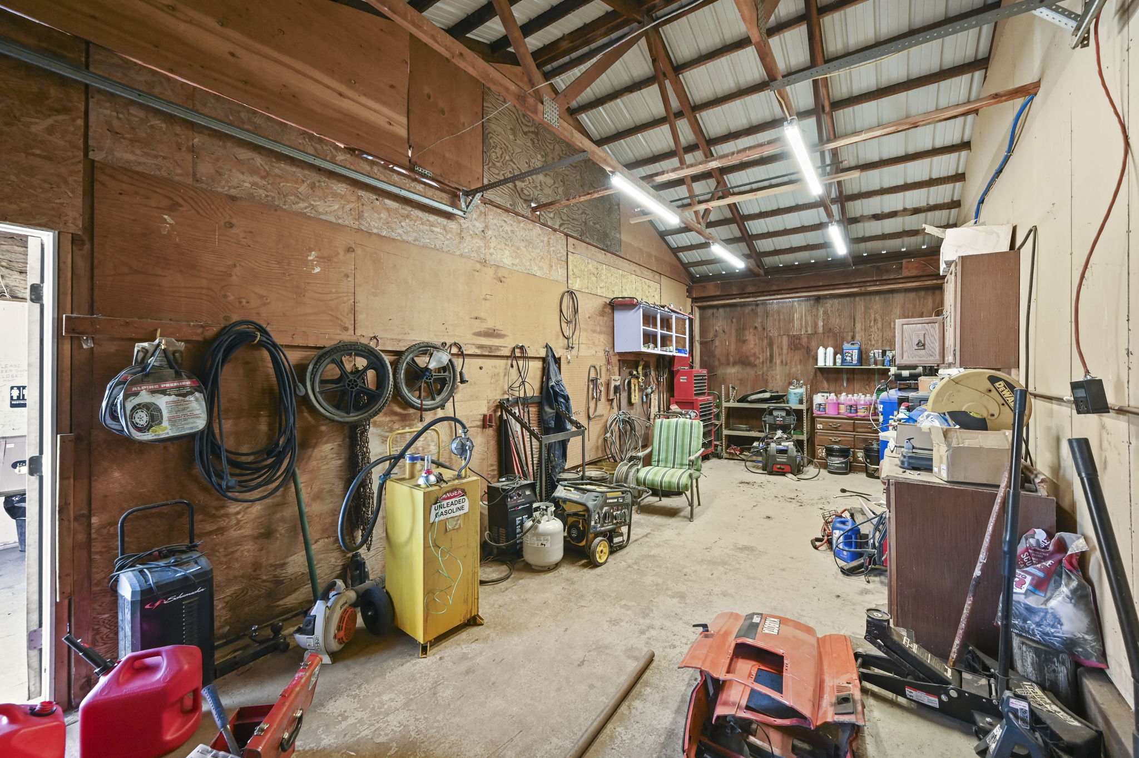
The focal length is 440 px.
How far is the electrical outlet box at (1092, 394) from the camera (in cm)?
146.3
